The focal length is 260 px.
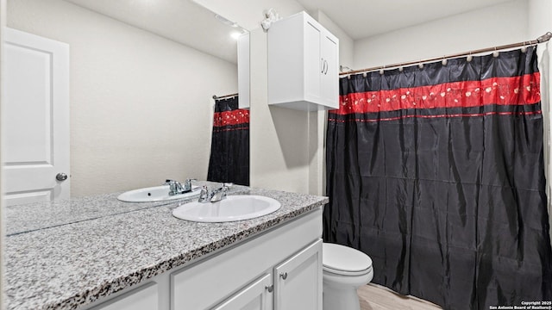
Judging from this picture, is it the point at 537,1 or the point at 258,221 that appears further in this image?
the point at 537,1

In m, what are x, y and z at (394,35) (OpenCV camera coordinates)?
(1.23, -1.24, 2.70)

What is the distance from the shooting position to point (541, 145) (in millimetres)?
1627

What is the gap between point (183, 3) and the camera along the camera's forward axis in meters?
1.35

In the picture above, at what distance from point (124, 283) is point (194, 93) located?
1000 millimetres

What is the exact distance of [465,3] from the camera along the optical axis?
2184mm

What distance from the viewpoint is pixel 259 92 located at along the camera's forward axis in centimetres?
180

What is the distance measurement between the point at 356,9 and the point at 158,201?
224 cm

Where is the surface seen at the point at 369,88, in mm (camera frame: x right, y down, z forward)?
(806, -575, 2234)

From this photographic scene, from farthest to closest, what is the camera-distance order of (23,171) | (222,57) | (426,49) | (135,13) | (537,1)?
(426,49) > (537,1) > (222,57) > (135,13) > (23,171)

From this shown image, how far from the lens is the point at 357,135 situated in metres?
2.29

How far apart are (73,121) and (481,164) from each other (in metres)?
2.34

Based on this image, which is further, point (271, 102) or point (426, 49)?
point (426, 49)

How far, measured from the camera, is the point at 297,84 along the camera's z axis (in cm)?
167

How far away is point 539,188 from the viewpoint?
1.63 m

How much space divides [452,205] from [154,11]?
2.25 m

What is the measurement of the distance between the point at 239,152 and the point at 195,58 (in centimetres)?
62

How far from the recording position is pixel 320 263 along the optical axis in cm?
142

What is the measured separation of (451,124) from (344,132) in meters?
0.81

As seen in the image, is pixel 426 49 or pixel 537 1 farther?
pixel 426 49

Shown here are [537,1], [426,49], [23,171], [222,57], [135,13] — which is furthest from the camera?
[426,49]

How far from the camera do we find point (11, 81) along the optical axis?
802 mm

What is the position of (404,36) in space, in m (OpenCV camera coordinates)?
(1.31, -1.21, 2.64)
